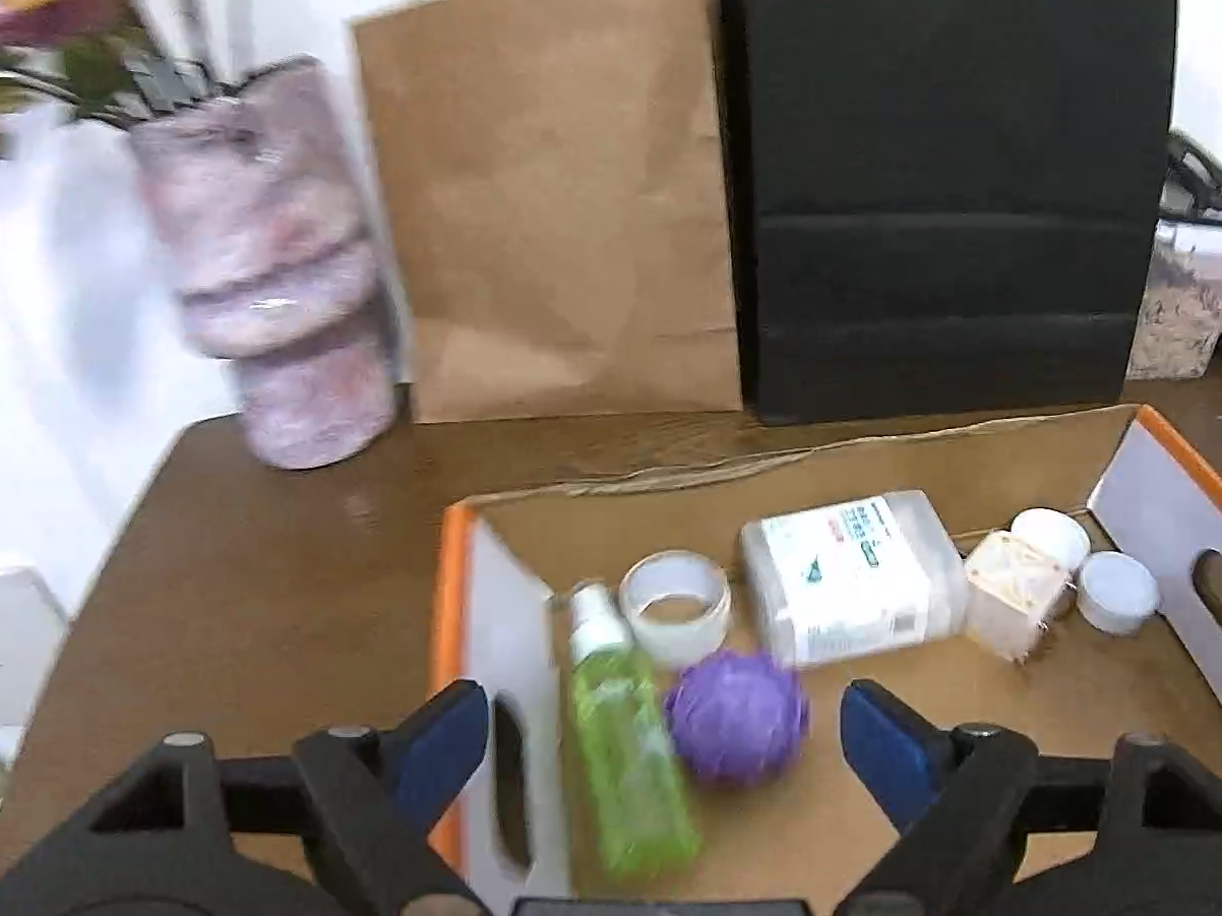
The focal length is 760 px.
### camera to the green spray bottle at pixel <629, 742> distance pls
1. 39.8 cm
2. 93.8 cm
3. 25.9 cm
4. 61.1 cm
3

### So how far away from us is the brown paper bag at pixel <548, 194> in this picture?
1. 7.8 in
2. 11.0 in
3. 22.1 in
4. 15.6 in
4

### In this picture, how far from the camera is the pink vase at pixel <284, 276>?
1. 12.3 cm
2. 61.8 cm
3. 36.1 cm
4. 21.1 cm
3

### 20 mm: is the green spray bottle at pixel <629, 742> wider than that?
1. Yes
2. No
1

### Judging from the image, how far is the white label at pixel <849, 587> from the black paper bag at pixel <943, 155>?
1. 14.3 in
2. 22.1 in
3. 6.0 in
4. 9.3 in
4

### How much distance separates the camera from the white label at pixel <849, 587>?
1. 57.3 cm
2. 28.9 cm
2

